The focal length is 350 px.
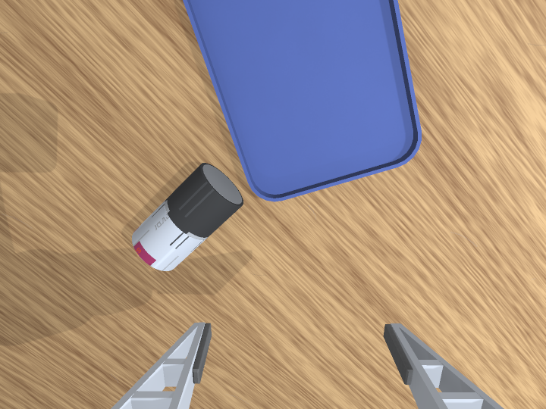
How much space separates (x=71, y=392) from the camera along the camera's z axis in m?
0.277

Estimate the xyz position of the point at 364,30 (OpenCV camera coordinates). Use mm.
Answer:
(47, -90, 179)

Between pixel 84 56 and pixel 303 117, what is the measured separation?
127 millimetres

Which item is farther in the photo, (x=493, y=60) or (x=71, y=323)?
(x=71, y=323)

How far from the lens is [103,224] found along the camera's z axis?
0.226 metres

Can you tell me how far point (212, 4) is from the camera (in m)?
0.178

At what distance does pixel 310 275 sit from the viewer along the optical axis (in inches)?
9.14

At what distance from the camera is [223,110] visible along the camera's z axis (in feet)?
0.619

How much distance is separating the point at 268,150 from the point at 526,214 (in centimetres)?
16.3

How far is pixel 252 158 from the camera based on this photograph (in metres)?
0.204

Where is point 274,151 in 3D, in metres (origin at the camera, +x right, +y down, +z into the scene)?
(0.001, -0.031, 0.202)

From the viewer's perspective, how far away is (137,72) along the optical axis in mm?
194

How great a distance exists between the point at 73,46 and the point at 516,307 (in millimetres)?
319

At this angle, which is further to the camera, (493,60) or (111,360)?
(111,360)

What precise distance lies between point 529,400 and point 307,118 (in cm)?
27.0

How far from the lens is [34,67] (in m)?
0.195

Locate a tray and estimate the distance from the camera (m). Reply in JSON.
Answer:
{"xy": [310, 88], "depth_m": 0.190}

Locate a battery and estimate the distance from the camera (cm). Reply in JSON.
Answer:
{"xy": [186, 218], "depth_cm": 18.6}

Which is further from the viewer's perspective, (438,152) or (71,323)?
(71,323)
